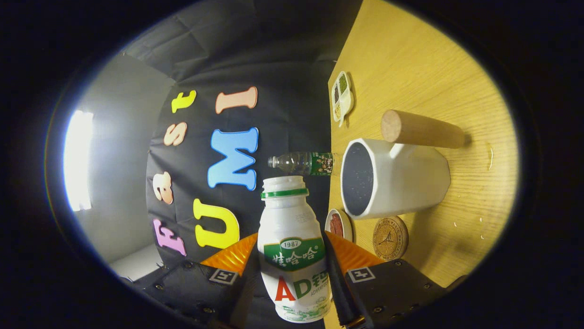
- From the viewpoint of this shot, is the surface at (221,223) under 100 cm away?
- Yes
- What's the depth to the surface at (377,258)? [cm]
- 7.4 cm
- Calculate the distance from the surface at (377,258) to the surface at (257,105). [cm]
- 85.4 cm
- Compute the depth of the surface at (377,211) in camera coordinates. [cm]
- 9.0 cm
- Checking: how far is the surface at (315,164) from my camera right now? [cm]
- 35.8 cm
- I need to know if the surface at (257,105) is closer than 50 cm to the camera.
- No
